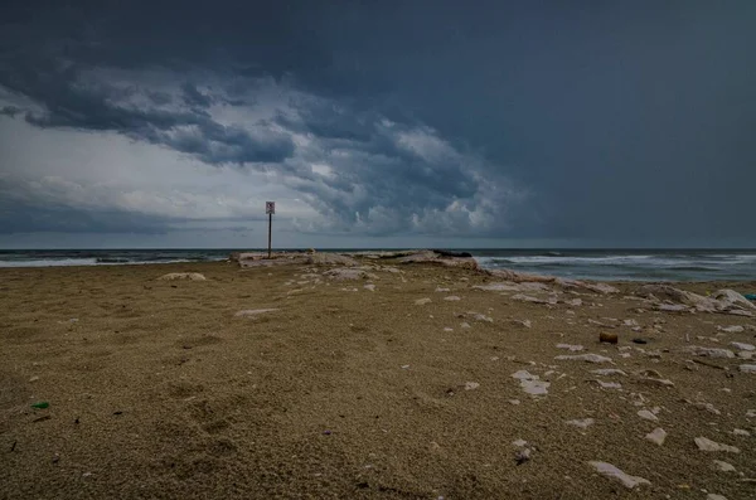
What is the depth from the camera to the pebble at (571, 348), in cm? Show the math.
Edge pixels: (555, 346), (584, 349)
Actual size parallel to the image plane ≈ 33.0 cm
Apparent size = √((584 - 555)² + (349 - 346)²) = 29 px
Focal length ≈ 390 px
Distance = focal length · actual size / apparent size = 390 · 33.0 / 29 = 443.8 cm
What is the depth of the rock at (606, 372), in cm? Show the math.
Edge pixels: (590, 371), (625, 372)
Actual size parallel to the image plane ≈ 31.9 cm
Apparent size = √((625 - 590)² + (372 - 371)²) = 35 px
Distance = focal length · actual size / apparent size = 390 · 31.9 / 35 = 355.5 cm
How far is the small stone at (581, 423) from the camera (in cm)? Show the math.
Edge pixels: (565, 423), (594, 420)
Actual size parallel to the image plane ≈ 19.5 cm
Apparent size = √((594 - 565)² + (423 - 420)²) = 29 px
Distance = focal length · actual size / apparent size = 390 · 19.5 / 29 = 262.2 cm
